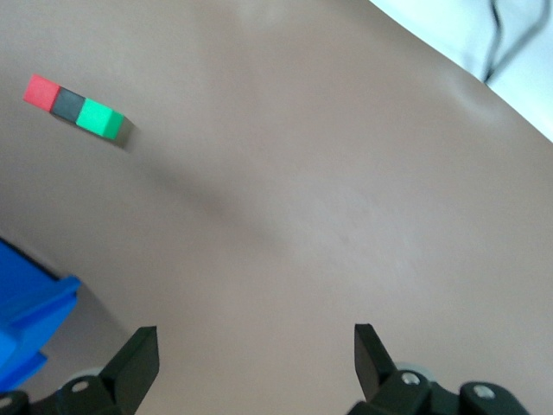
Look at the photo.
What vertical correction in the tool frame aligns the tool tip with the red cube, in millimeters? Answer: Up 176 millimetres.
is the gripper right of the red cube
Write 1 for yes and 0 for no. Answer: 1
How far forward, along the gripper's axis, is the blue bin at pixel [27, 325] from the tips of the jaws, in millimeters? Answer: 172 millimetres.
Is it a move to the right to line the TCP up with the blue bin? Write 1 for yes and 0 for no. Answer: 0
